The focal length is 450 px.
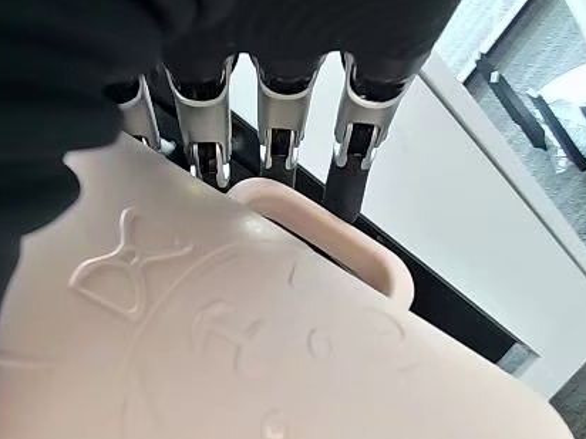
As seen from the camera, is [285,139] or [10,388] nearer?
[10,388]

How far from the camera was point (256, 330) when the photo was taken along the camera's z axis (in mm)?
87

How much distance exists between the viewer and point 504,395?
102 millimetres

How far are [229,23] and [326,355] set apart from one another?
0.063 metres

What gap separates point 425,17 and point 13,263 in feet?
0.241

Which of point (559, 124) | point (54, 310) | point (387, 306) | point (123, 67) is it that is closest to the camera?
point (123, 67)

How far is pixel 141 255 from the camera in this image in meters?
0.086

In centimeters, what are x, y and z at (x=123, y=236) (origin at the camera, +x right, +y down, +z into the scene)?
(-3.4, 0.3, 8.6)

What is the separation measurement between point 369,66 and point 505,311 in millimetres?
372

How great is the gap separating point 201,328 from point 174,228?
22 millimetres

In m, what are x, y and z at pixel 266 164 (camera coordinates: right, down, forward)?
(-0.010, -0.021, 0.172)

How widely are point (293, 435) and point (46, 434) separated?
0.044 meters

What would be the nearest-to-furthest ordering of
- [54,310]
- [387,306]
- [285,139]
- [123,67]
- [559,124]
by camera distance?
[123,67] < [54,310] < [387,306] < [285,139] < [559,124]

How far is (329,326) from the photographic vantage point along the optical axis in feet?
0.305

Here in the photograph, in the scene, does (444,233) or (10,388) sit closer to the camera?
(10,388)

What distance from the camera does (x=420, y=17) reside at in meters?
0.077

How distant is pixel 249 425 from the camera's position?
0.261 feet

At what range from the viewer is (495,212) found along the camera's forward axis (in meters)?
0.341

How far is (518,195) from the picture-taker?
0.344 meters

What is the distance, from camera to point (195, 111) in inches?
5.43

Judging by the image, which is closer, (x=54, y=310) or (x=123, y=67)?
(x=123, y=67)

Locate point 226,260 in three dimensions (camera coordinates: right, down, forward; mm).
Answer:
(-14, 9, 92)

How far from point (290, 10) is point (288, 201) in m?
0.062
